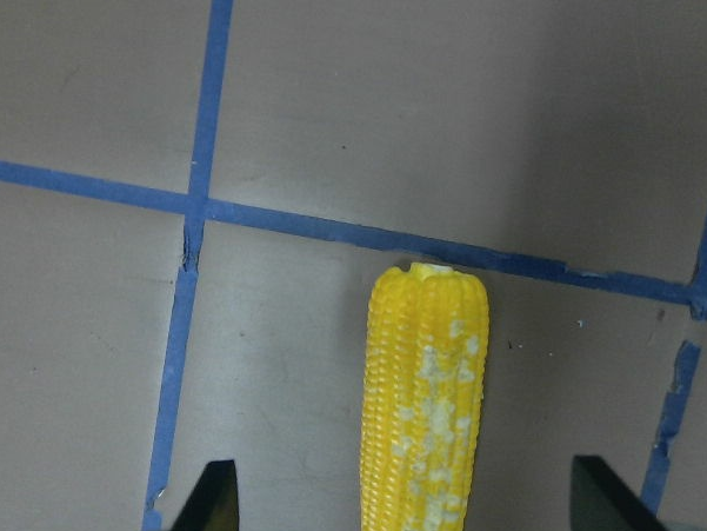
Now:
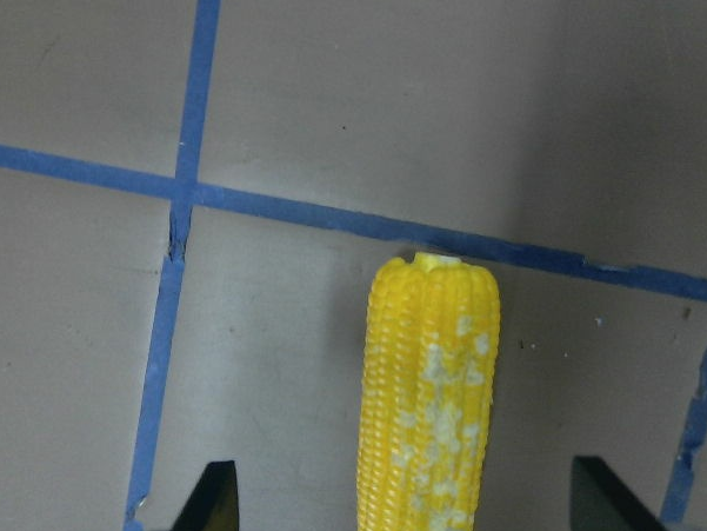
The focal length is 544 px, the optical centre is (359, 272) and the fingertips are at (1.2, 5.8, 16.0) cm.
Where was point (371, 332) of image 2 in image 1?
[371, 335]
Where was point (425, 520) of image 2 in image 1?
[422, 504]
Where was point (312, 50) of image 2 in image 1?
[314, 76]
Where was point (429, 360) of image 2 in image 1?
[425, 360]
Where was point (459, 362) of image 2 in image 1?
[452, 361]
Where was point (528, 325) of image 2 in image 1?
[516, 328]
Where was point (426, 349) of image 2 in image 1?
[422, 350]
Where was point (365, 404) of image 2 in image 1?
[366, 400]
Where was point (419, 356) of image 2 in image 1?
[415, 357]
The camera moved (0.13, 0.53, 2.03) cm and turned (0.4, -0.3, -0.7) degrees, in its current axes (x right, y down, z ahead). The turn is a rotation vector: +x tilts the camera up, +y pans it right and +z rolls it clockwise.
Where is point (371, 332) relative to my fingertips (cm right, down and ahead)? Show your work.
Match in image 1: (371, 335)
Lens distortion: small
With the camera's turn undone = (371, 335) rotated by (-0.4, 0.3, 0.7) degrees = (373, 339)
Shift in y = 339 - 332 = 7 px, too small to triangulate
Depth ≈ 20.9 cm
Right of the camera = (x - centre x) × depth / focal length = (371 - 359) × 20.9 / 544 = 0.5 cm
Down from the camera = (y - centre y) × depth / focal length = (332 - 272) × 20.9 / 544 = 2.3 cm
From the fingertips = (right, down, depth) - fingertips = (0.5, 2.3, 20.9) - (1.2, 5.8, 16.0) = (-0.7, -3.5, 4.9) cm
Between the fingers? no
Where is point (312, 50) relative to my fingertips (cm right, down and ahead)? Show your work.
Match in image 1: (314, 76)
Lens distortion: small
With the camera's turn undone = (314, 76) rotated by (-0.4, 0.3, 0.7) degrees = (319, 80)
Shift in y = 80 - 50 = 30 px
Pixels from centre = 80 - 272 = -192 px
Depth = (focal length × move down - pixels from centre × move ahead) / shift = (544 × 0.53 - (-192) × 2.03) / 30 = (288.32 - (-389.76)) / 30 = 678.08 / 30 = 22.6 cm
Right of the camera = (x - centre x) × depth / focal length = (312 - 359) × 22.6 / 544 = -2.0 cm
Down from the camera = (y - centre y) × depth / focal length = (50 - 272) × 22.6 / 544 = -9.2 cm
From the fingertips = (right, down, depth) - fingertips = (-2.0, -9.2, 22.6) - (1.2, 5.8, 16.0) = (-3.2, -15.0, 6.6) cm
Between the fingers? no
